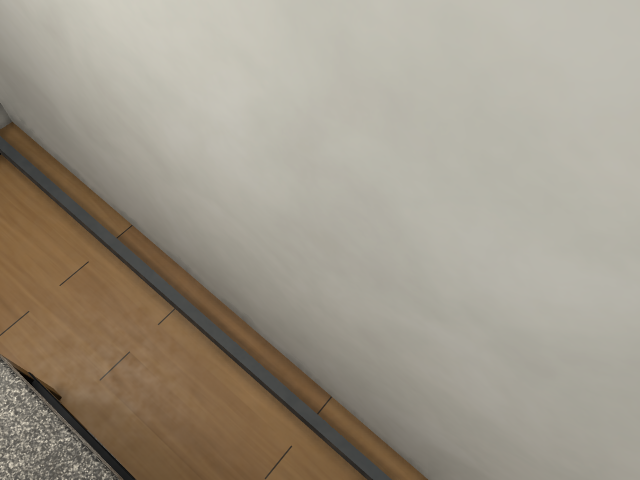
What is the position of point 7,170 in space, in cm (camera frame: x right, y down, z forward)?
(-124.4, -27.7, 217.6)

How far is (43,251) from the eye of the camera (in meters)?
2.032

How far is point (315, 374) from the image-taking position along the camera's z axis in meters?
1.826

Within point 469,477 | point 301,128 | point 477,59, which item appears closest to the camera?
point 477,59

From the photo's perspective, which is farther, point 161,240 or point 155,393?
point 161,240

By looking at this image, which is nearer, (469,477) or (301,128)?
(301,128)

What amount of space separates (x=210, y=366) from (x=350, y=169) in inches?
49.90

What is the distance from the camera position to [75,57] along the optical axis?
4.204 ft

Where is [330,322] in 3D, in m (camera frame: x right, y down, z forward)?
(0.026, 0.207, 1.370)

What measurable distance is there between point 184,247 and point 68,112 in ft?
1.769

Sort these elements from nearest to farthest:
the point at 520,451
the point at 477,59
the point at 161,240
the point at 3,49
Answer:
the point at 477,59
the point at 520,451
the point at 3,49
the point at 161,240

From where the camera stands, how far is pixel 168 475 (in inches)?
67.92

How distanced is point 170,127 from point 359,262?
0.518 meters

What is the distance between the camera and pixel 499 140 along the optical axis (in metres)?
0.597

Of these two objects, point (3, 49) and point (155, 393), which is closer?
point (3, 49)

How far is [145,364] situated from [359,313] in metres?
0.998

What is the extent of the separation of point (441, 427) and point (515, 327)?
62.5 cm

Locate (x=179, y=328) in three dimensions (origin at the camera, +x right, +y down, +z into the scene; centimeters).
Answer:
(-50.0, 31.5, 194.6)

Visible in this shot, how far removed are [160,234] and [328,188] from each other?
1158 mm

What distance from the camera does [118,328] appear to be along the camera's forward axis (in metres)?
1.925

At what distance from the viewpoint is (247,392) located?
186.5cm

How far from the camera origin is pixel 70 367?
184.9 centimetres

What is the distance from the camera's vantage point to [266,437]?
5.919ft
